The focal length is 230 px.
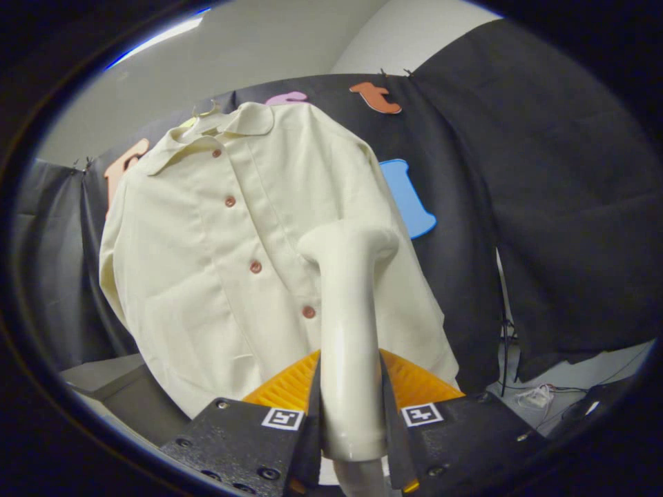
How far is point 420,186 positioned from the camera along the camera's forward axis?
73.3cm

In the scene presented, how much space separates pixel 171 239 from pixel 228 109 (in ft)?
2.672

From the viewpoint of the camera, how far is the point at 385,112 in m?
0.789

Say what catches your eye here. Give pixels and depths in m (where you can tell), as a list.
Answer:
- white garment steamer [348, 325]: 0.120 m
- cream button-up shirt [231, 255]: 0.247 m
- hanger [204, 110]
- hanging black cloth [562, 207]

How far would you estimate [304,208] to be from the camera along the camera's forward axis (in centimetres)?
27.7

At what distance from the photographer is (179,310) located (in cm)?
21.7

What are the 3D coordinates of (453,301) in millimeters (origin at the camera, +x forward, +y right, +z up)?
(665, 409, -206)

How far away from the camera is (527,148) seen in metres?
0.512

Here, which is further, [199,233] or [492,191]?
[492,191]

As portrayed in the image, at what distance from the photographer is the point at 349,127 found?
75.3cm

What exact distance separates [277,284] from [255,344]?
85mm

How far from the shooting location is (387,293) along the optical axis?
25.7cm

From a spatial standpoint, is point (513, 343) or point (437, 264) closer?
point (437, 264)

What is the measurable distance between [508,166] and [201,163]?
956 mm

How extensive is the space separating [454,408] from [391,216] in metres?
0.267

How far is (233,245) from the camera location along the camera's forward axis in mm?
251

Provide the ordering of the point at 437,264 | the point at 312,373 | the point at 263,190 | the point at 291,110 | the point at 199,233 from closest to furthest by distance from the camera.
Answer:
the point at 312,373, the point at 199,233, the point at 263,190, the point at 291,110, the point at 437,264

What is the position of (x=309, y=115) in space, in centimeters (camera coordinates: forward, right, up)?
(34.0, -4.5, 27.4)
